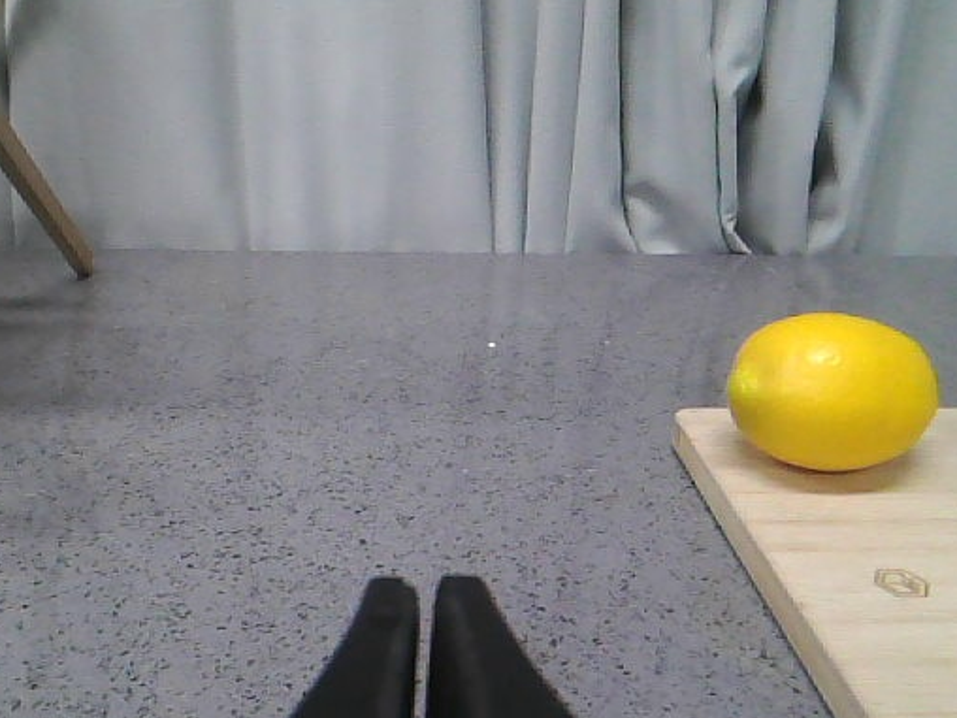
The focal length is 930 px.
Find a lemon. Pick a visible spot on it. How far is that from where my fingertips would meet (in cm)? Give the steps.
Where the fingertips would meet: pixel (423, 642), depth ≈ 11.6 cm
Lemon: pixel (833, 392), depth ≈ 34.8 cm
Ahead = object depth - fingertip depth = 34.8 - 11.6 = 23.2 cm
Right of the fingertips ≈ 15.2 cm
Down from the fingertips ≈ -2.8 cm
Distance = sqrt(ahead^2 + right^2 + down^2) = sqrt(23.2^2 + 15.2^2 + (-2.8)^2) = 27.9 cm
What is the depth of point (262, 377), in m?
0.517
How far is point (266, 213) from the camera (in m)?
0.745
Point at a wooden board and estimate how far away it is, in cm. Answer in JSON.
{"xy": [888, 568], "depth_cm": 32.7}
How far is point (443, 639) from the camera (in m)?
0.098
